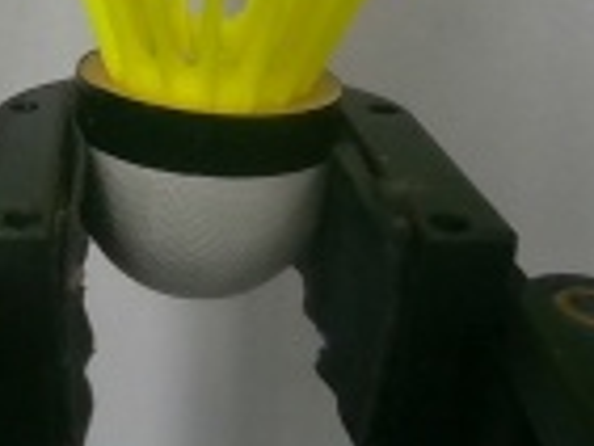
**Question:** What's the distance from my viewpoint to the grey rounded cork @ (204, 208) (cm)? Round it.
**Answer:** Looks like 8 cm.

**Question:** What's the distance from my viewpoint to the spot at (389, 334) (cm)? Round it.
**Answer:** Looks like 8 cm.

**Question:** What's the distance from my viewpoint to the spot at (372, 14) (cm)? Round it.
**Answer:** Looks like 21 cm.

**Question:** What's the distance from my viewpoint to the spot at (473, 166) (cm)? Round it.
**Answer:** Looks like 21 cm.

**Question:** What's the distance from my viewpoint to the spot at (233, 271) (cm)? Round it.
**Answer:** Looks like 9 cm.

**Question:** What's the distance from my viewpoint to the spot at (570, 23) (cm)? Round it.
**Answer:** Looks like 22 cm.

